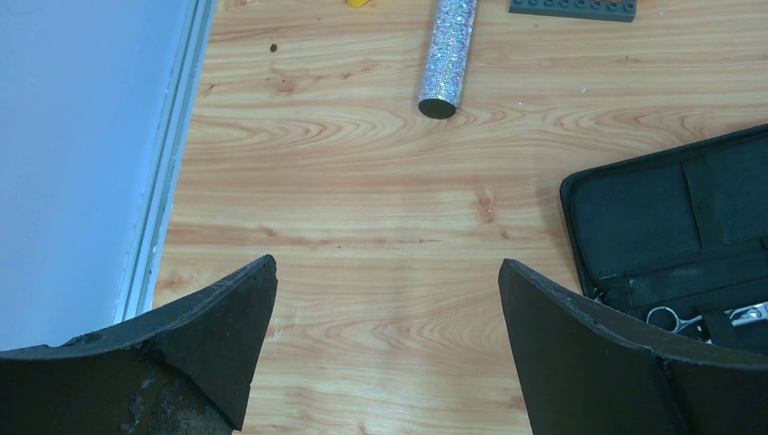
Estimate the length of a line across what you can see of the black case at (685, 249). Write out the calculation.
True size ~ 13.2 cm
Endpoints: (661, 152), (701, 312)
Size in pixels = sqrt((701 - 661)**2 + (312 - 152)**2) = 165 px
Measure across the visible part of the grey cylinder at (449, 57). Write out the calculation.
True size ~ 3.9 cm
Endpoints: (427, 53), (465, 61)
Size in pixels = sqrt((465 - 427)**2 + (61 - 53)**2) = 39 px
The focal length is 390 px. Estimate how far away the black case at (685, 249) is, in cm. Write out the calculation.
Distance from the camera = focal length * true size / size in pixels = 390 * 13.2 / 165 = 31.2 cm
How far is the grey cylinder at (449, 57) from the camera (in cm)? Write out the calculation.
Distance from the camera = focal length * true size / size in pixels = 390 * 3.9 / 39 = 39.0 cm
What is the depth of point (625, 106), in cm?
38.1
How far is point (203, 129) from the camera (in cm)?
43.3
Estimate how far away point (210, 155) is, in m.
0.421
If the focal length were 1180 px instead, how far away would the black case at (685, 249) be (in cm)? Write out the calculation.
Distance from the camera = focal length * true size / size in pixels = 1180 * 13.2 / 165 = 94.4 cm
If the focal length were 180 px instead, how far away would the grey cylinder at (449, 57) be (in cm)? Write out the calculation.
Distance from the camera = focal length * true size / size in pixels = 180 * 3.9 / 39 = 18.0 cm
